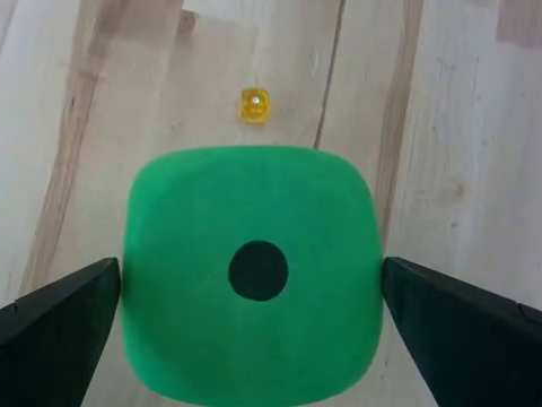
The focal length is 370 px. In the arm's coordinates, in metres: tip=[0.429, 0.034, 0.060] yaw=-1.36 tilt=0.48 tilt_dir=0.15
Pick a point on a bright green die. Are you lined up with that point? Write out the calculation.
Bright green die: at (251, 271)
Where the gripper would land: (253, 270)
Error right in the image ≈ -0.001 m
Error up in the image ≈ 0.000 m
Image right, in the arm's axes = (cos(yaw), sin(yaw)) = (cos(-1.36), sin(-1.36)) = (0.209, -0.978)
Image up, in the arm's axes = (-sin(yaw), cos(yaw)) = (0.978, 0.209)
Move = error right × image right + error up × image up = -0.001 × (0.209, -0.978) + 0.000 × (0.978, 0.209) = (0.000, 0.001) m
Goal = tip + move = (0.429, 0.034) + (0.000, 0.001) = (0.429, 0.035) m
Length of the move = √(0.000² + 0.001²) = 0.001 m
Lined up (within 0.02 m)? 0.001 < 0.02, so yes
